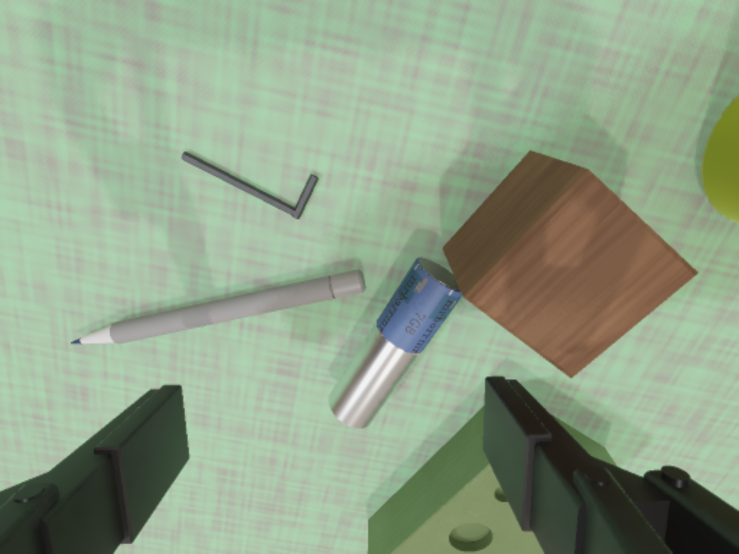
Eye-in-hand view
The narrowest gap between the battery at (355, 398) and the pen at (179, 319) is 0.4 in.
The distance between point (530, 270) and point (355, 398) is 3.3 in.
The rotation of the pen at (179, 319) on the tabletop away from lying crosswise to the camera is 14 degrees.
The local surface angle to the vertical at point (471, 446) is 0 degrees.
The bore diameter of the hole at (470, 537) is 0.7 in.
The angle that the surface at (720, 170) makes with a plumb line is 0 degrees.
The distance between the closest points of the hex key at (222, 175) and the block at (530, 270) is 2.0 in.
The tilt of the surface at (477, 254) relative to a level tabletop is 90 degrees.
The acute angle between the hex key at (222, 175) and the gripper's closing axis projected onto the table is 29 degrees.
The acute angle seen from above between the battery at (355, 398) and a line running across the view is 61 degrees.
